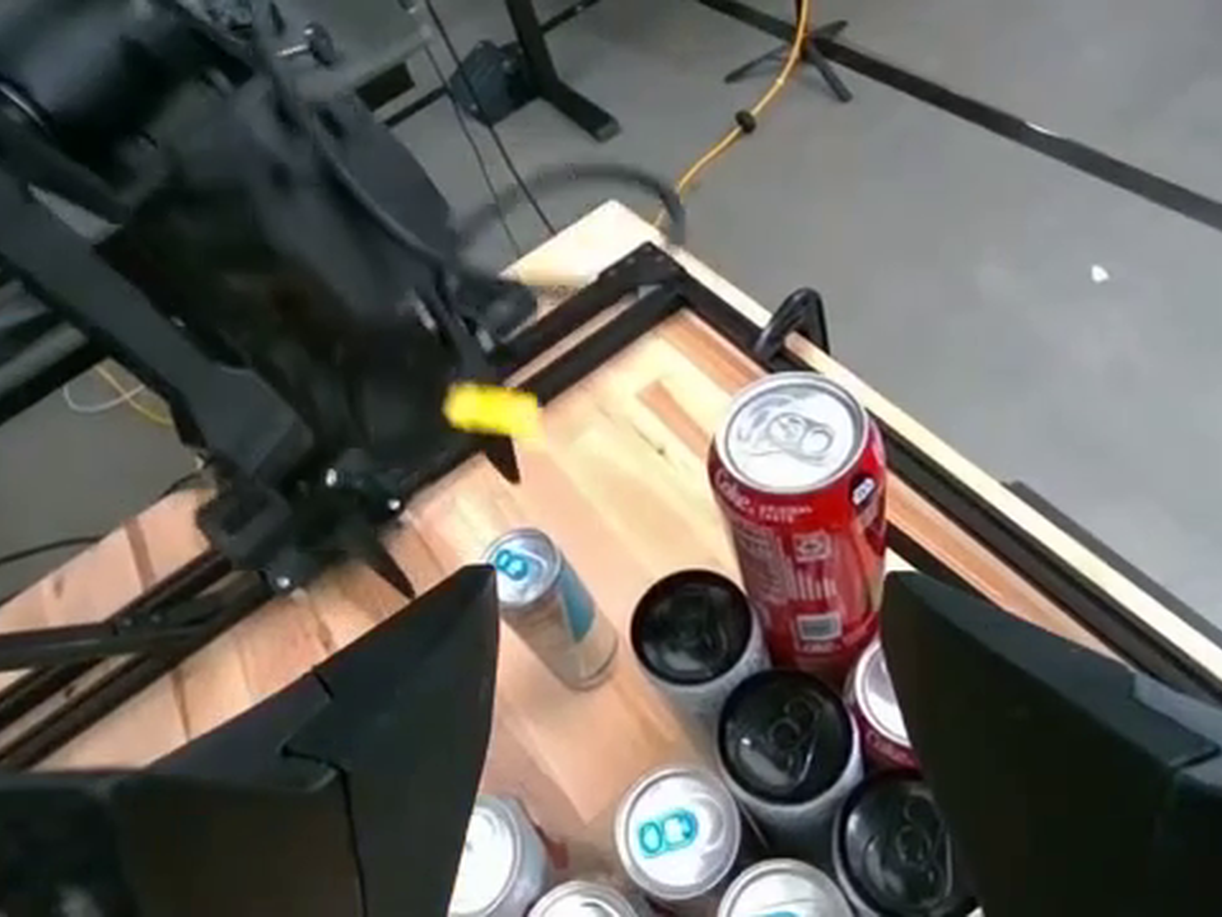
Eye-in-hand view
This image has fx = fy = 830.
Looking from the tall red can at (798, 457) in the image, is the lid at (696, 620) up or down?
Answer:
Down.
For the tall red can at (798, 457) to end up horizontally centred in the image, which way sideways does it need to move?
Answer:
Left.
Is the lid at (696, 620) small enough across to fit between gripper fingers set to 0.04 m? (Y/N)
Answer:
N.
